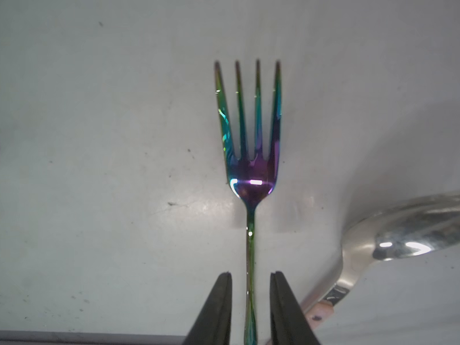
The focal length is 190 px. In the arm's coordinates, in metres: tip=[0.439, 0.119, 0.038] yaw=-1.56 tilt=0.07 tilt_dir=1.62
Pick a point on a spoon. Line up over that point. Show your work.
Spoon: at (425, 227)
Going straight down, the gripper lands at: (257, 247)
Error right in the image ≈ 0.078 m
Error up in the image ≈ 0.026 m
Image right, in the arm's axes = (cos(yaw), sin(yaw)) = (cos(-1.56), sin(-1.56)) = (0.011, -1.000)
Image up, in the arm's axes = (-sin(yaw), cos(yaw)) = (1.000, 0.011)
Move = error right × image right + error up × image up = 0.078 × (0.011, -1.000) + 0.026 × (1.000, 0.011) = (0.027, -0.078) m
Target = tip + move = (0.439, 0.119) + (0.027, -0.078) = (0.466, 0.041) m
Length of the move = √(0.027² + (-0.078)²) = 0.083 m
Already lined up (within 0.02 m)? 0.083 ≥ 0.02, so no
